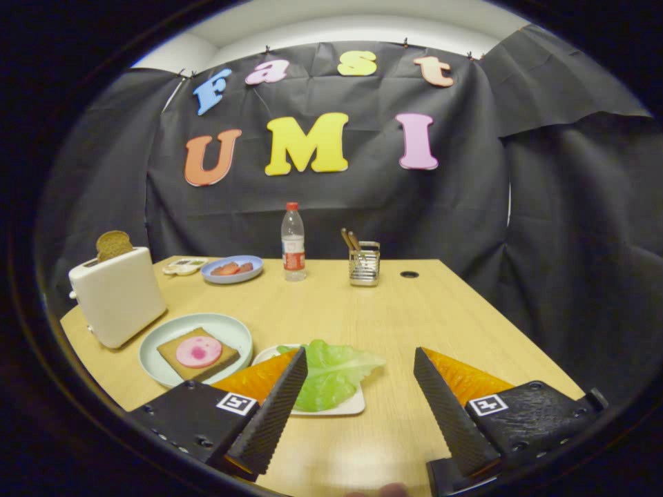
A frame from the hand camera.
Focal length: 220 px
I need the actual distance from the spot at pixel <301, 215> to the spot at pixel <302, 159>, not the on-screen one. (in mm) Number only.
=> 276
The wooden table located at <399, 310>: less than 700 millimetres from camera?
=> yes
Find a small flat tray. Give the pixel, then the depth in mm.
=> <184, 265>, 726 millimetres
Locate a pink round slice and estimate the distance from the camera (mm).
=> <198, 351>, 256 millimetres
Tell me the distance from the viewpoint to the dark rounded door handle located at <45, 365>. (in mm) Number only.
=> can't see any dark rounded door handle
